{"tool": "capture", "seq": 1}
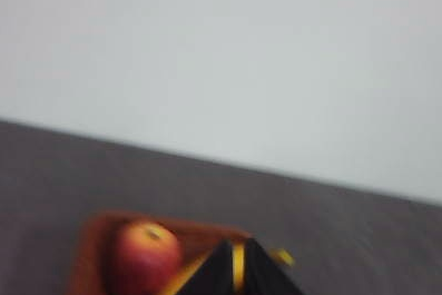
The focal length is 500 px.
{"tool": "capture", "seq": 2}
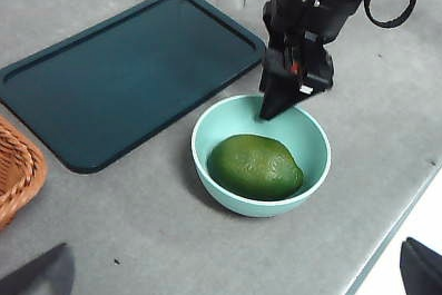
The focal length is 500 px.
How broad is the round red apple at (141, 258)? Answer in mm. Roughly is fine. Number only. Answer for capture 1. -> 82
